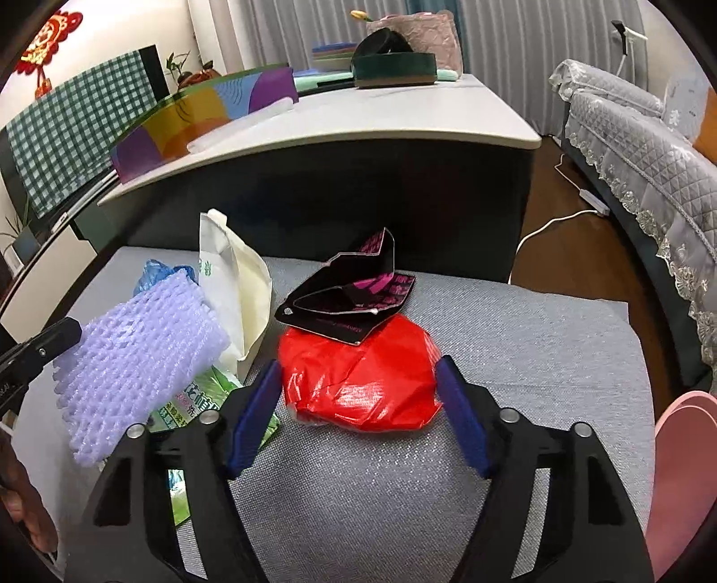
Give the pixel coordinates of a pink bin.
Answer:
(686, 485)

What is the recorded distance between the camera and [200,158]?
0.586 ft

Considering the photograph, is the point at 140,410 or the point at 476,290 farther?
the point at 476,290

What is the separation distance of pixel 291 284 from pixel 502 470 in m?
0.177

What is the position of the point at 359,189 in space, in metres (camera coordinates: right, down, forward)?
(0.000, -0.062, 0.154)

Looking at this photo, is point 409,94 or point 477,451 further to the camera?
point 409,94

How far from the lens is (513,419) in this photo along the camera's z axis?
0.070 m

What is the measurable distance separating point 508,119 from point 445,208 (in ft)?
0.260

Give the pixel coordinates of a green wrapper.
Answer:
(206, 404)

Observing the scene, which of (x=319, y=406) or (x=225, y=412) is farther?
(x=319, y=406)

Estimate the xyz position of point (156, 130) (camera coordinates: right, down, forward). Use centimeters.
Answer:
(-22.1, -18.0, 19.9)

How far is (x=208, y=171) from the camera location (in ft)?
0.585

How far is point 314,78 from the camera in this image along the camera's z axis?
0.468 metres

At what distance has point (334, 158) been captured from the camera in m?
0.144

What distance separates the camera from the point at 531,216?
716 millimetres

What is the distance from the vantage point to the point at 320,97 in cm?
34.7

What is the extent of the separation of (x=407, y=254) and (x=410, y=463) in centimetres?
12.6

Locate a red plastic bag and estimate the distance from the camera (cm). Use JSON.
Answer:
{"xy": [361, 381], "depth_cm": 11.2}

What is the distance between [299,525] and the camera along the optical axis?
0.303 ft

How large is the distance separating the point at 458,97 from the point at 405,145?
160mm
